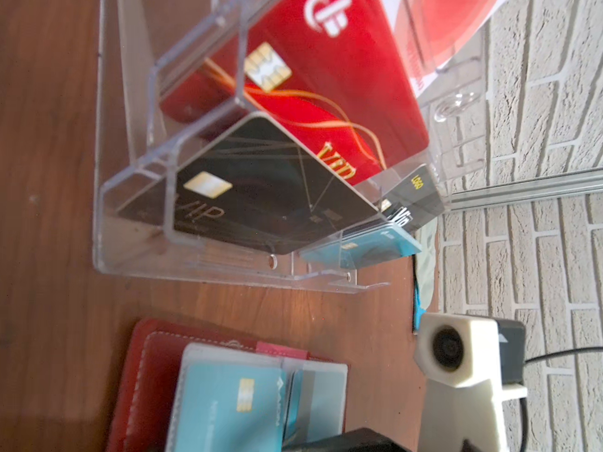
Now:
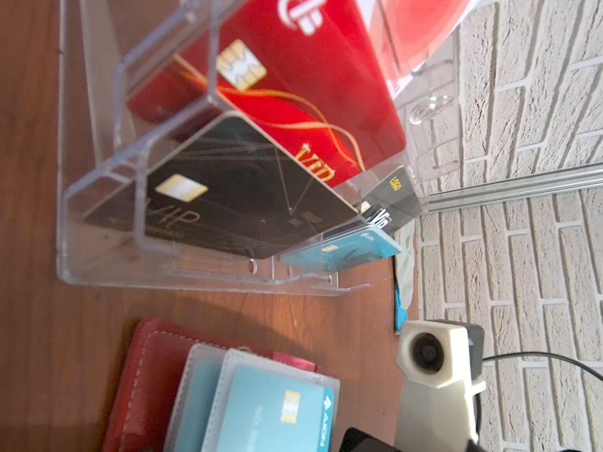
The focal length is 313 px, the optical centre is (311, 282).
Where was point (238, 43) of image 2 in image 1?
[265, 46]
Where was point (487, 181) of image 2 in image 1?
[514, 180]
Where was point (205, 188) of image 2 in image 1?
[229, 185]
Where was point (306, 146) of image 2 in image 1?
[328, 144]
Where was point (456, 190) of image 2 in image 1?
[482, 188]
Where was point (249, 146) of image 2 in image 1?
[273, 145]
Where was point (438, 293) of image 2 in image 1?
[460, 294]
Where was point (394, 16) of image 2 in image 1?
[420, 14]
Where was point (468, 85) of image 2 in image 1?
[497, 80]
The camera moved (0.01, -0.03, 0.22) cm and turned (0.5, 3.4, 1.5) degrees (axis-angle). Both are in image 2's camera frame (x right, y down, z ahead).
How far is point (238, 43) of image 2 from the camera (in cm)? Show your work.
In image 1: (265, 46)
Lens distortion: small, but non-square pixels can throw off triangulation
Depth ≈ 6.5 cm
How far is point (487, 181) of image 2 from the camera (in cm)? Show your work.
In image 1: (514, 180)
Lens distortion: small
With the camera's turn undone = (514, 180) rotated by (-0.5, -3.4, -1.5) degrees = (485, 182)
Parallax in x = 485 - 487 = -2 px, too small to triangulate
Depth ≈ 73.1 cm
